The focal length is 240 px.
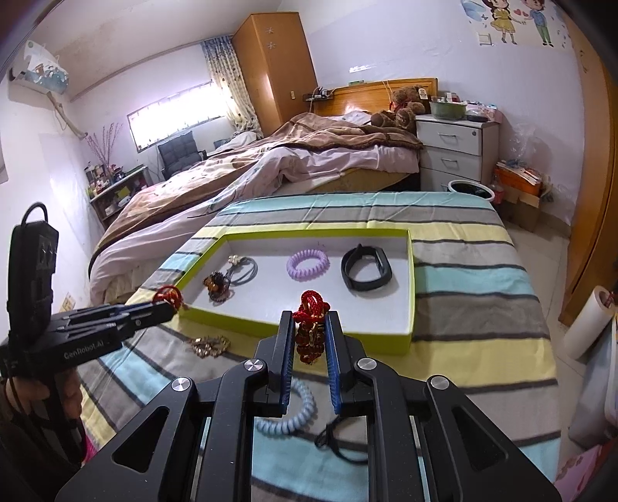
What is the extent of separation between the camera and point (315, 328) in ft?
0.365

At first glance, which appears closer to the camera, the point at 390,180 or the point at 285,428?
the point at 285,428

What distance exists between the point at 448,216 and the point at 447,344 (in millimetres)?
233

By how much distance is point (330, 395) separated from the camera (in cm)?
16.8

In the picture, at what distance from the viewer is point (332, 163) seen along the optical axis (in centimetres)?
99.6

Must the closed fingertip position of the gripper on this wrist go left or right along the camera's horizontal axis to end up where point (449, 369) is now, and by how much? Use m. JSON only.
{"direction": "right", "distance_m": 0.117}

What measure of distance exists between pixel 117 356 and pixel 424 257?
43.1cm

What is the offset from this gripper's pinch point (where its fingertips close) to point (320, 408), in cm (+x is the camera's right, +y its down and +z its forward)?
(1.0, 8.0, 3.1)

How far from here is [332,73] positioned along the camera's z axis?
6.241ft

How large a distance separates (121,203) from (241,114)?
1.774 metres

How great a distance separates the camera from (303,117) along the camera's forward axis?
2036 mm

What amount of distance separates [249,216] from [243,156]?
51.76 inches

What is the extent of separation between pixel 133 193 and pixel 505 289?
9.617ft

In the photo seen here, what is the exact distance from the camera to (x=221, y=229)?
468 millimetres

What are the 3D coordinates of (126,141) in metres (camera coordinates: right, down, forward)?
(-2.143, -1.405, 1.950)

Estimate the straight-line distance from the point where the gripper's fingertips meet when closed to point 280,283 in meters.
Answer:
0.165

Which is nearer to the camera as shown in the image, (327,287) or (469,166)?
(327,287)

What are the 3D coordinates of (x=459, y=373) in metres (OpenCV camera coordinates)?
(0.125, 0.094, 0.149)

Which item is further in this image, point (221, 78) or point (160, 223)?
point (221, 78)

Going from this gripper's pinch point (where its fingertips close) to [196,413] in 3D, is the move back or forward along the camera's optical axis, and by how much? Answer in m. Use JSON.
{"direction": "back", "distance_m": 0.072}

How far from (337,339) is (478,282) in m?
0.218

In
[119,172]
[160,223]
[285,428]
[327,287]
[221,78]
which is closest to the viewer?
[285,428]

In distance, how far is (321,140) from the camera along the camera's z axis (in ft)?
3.602

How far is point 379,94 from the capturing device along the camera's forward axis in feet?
4.977

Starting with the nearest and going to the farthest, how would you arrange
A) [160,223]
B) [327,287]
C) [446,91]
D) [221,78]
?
[327,287] → [160,223] → [446,91] → [221,78]

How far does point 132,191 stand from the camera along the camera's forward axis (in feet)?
6.677

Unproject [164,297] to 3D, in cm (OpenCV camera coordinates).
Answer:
(-13.2, 3.6, 19.0)
